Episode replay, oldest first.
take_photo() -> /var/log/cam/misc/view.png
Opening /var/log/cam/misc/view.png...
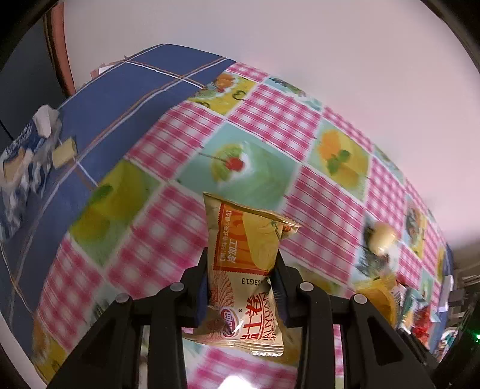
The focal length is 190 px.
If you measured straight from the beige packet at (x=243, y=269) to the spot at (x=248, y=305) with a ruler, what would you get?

0.8 inches.

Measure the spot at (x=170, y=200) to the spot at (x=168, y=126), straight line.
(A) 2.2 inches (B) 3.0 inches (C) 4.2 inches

C

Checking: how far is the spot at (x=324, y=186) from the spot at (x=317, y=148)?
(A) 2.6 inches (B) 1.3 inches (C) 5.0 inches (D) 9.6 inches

A

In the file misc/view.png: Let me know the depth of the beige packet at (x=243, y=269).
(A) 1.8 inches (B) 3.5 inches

B

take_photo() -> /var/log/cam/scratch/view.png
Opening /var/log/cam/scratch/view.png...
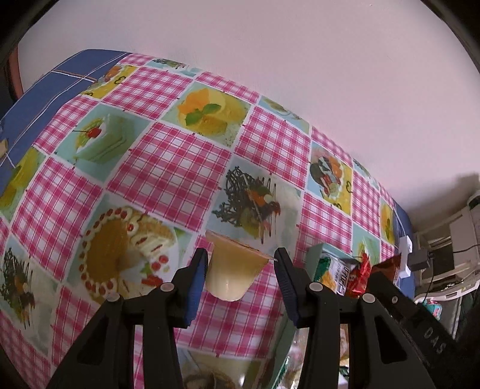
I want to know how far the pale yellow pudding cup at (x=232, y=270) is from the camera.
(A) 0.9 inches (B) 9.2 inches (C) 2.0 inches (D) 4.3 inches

D

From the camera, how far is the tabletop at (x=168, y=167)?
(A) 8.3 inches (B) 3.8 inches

A

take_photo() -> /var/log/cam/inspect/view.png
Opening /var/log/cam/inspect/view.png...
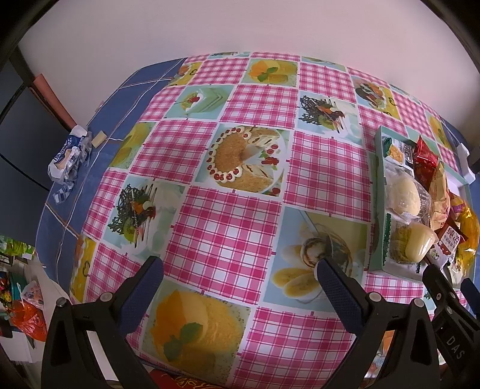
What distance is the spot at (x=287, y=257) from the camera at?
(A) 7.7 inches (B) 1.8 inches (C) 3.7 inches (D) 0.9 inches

A

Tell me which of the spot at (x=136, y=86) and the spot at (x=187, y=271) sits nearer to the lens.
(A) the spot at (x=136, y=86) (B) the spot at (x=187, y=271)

B

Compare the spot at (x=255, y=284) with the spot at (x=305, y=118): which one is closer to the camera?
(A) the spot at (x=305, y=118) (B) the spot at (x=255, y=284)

B

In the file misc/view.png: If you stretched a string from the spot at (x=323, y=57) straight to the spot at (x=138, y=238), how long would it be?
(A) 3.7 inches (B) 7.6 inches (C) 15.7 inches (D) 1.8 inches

C

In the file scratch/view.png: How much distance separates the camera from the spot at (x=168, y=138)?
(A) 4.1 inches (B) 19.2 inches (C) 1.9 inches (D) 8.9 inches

D

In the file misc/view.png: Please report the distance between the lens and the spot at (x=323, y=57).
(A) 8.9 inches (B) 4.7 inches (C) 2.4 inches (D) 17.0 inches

A

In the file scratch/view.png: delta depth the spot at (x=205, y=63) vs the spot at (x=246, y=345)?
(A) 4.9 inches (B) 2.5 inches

A

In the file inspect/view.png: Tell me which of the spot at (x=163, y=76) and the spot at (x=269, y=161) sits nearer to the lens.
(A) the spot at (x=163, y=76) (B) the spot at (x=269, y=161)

B

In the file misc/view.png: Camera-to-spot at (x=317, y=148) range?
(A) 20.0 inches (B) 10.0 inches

B

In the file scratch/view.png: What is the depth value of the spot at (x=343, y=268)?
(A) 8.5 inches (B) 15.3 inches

A

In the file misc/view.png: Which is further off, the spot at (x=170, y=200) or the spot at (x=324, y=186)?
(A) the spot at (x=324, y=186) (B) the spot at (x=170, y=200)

A

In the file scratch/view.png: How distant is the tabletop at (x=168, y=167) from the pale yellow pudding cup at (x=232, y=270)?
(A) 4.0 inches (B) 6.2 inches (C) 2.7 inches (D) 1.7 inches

B

